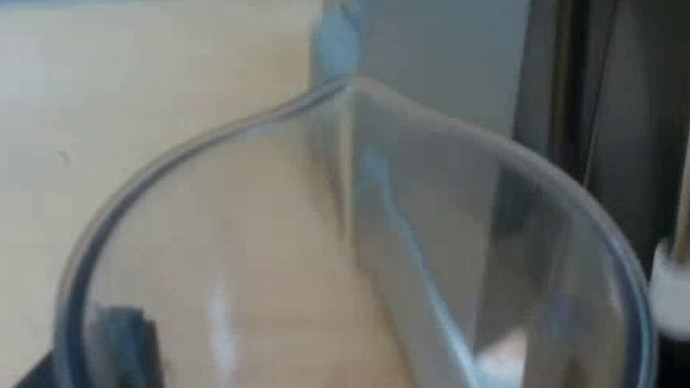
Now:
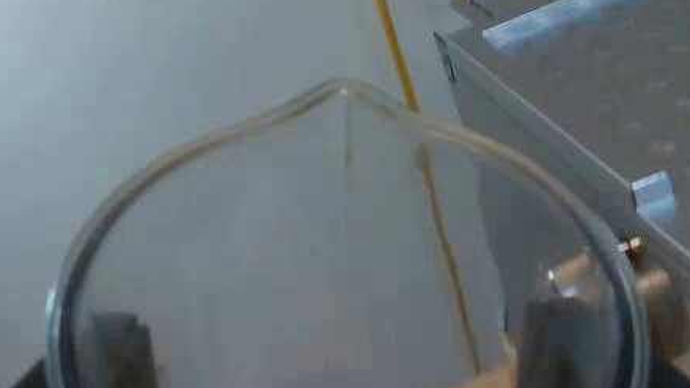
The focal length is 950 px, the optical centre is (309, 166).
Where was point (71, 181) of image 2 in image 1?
out of view
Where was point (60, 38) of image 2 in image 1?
out of view
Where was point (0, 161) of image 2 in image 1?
out of view
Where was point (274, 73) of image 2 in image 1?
out of view
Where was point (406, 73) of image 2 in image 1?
out of view
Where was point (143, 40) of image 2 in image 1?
out of view
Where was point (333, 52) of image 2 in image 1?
out of view
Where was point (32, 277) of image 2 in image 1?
out of view
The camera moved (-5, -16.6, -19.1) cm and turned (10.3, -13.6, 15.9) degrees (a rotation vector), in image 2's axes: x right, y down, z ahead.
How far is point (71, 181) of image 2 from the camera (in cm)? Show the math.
Match in image 1: out of view, so can't triangulate
Depth by eye ≈ 108.6 cm
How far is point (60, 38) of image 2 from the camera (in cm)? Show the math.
Match in image 1: out of view, so can't triangulate
Depth by eye ≈ 103.2 cm
